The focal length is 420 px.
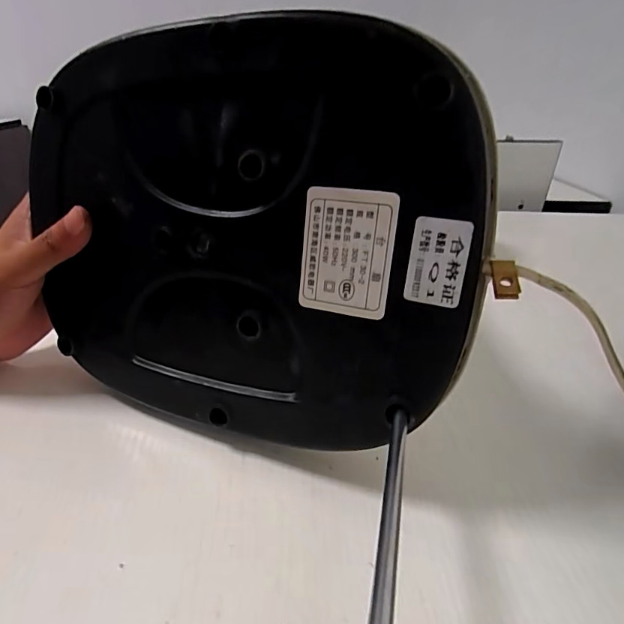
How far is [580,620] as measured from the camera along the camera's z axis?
0.578 feet

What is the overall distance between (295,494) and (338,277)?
10.2 centimetres

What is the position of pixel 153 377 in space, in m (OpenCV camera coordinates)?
(-0.084, 0.033, 0.215)

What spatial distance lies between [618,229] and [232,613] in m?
0.64

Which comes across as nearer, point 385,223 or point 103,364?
point 385,223

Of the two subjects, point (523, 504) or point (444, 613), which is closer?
point (444, 613)

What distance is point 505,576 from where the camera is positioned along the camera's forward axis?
0.18 metres

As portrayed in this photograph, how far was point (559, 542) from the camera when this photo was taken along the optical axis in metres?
0.20

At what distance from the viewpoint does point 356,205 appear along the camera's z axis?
0.534 ft

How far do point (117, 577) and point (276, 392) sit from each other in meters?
0.09

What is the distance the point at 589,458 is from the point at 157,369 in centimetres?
22.5

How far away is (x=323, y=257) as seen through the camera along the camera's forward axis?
0.567 feet

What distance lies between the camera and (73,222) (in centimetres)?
19.1

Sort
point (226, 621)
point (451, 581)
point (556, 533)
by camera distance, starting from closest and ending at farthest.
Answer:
point (226, 621), point (451, 581), point (556, 533)

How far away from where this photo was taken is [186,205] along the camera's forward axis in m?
0.18

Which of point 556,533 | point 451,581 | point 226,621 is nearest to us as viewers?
point 226,621

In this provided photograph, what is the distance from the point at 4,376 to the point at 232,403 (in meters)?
0.16

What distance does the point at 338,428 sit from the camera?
7.65 inches

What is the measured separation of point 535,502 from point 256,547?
12.4 centimetres

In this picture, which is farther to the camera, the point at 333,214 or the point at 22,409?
the point at 22,409

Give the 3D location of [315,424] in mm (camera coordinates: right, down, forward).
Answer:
(-1, 48, 197)

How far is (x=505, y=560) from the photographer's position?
18.9 centimetres

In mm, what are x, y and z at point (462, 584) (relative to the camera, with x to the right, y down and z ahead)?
(53, 99, 180)
